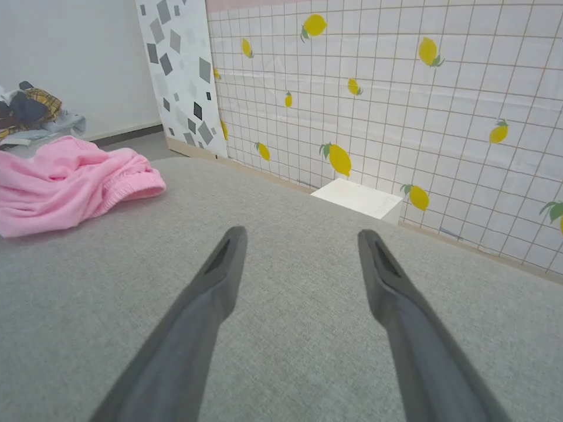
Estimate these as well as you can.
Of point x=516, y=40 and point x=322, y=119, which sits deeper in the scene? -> point x=322, y=119
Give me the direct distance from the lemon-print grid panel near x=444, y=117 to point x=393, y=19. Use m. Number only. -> 0.251
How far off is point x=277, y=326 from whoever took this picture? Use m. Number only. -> 0.192
